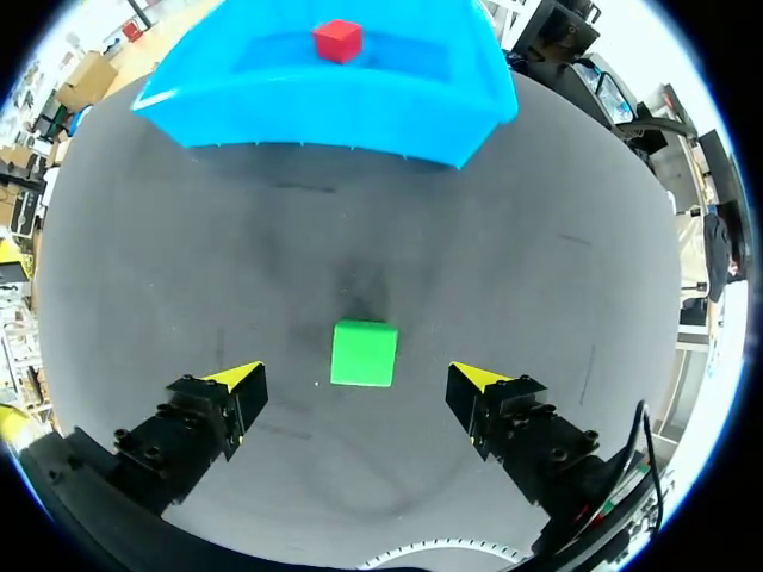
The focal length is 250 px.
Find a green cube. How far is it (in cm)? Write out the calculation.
Pixel: (364, 344)
Edges: (333, 351), (394, 356)
Apparent size = sqrt((394 - 333)^2 + (356 - 351)^2) = 61 px
Actual size: about 2.8 cm
Distance = focal length * actual size / apparent size = 250 * 2.8 / 61 = 11.5 cm
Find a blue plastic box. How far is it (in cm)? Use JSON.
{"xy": [427, 89], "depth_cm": 8.2}
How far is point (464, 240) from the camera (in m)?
0.144
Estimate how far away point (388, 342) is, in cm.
11.2
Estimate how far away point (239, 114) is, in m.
0.111
